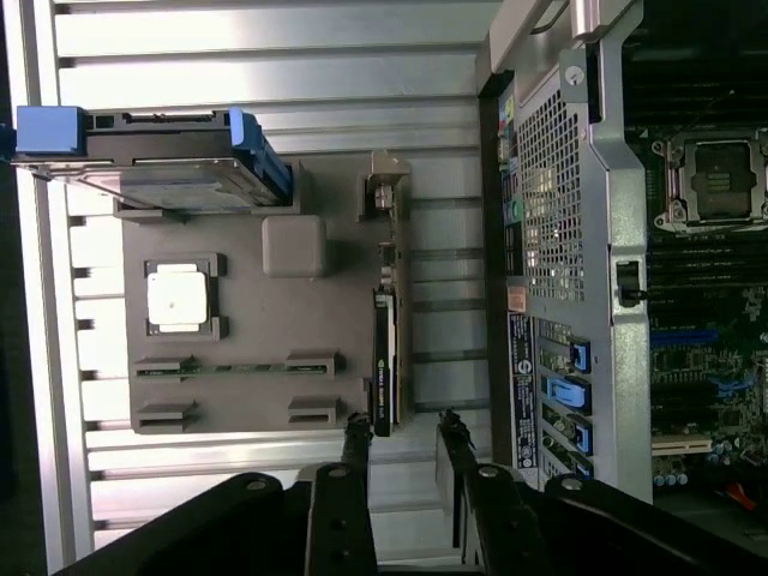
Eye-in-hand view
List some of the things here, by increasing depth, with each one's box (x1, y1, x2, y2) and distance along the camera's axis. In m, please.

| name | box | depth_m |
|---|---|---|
| gray plastic block | [262, 215, 326, 278] | 0.221 |
| silver computer case | [485, 0, 652, 500] | 0.225 |
| gray plastic block | [113, 199, 187, 224] | 0.317 |
| gray plastic block | [131, 356, 194, 384] | 0.336 |
| gray plastic block | [137, 402, 194, 433] | 0.337 |
| gray plastic block | [288, 396, 340, 427] | 0.341 |
| gray plastic block | [286, 350, 340, 377] | 0.344 |
| green RAM stick | [137, 364, 326, 377] | 0.344 |

